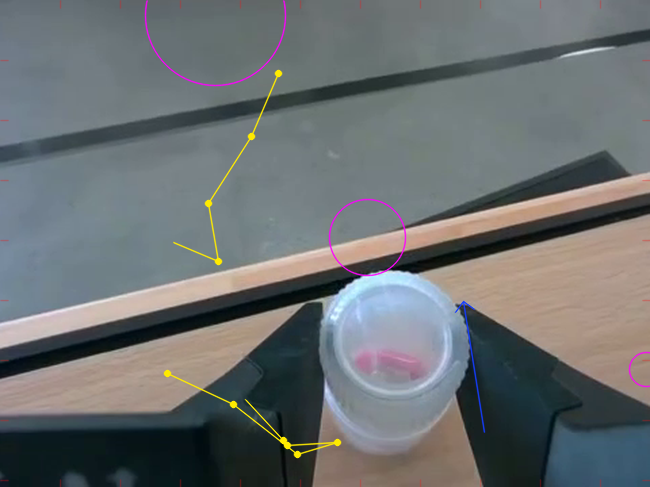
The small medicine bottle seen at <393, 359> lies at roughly 0.3 feet from the camera.
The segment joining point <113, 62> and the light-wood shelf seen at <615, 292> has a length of 6.3 feet.
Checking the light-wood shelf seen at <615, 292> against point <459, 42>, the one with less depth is the light-wood shelf seen at <615, 292>.
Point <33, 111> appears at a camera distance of 5.0 feet.
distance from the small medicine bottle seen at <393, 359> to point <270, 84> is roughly 5.5 feet
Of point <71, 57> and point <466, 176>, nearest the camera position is point <466, 176>.
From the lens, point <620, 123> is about 5.0 feet away.
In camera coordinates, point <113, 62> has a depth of 5.6 feet.
